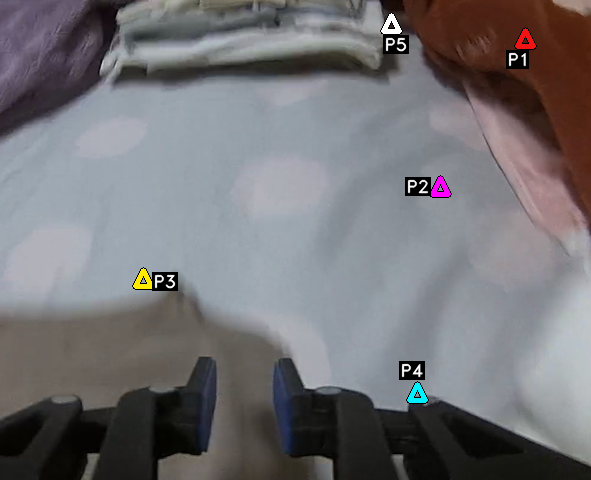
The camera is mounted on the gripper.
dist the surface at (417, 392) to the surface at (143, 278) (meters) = 0.179
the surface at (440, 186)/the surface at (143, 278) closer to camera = surface at (143, 278)
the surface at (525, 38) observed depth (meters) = 0.278
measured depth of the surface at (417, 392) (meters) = 0.218
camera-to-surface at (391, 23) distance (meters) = 0.544
